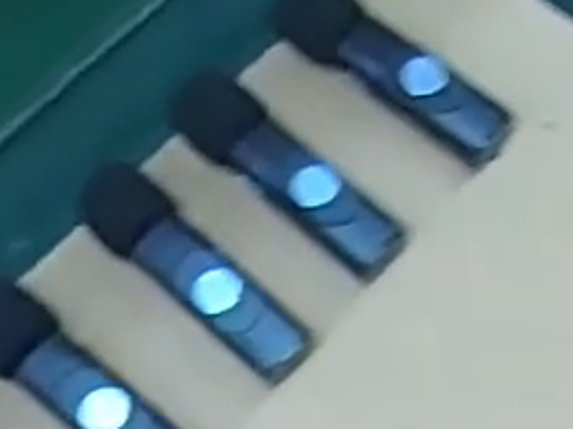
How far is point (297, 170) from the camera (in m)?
0.332
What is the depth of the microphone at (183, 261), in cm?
33.2
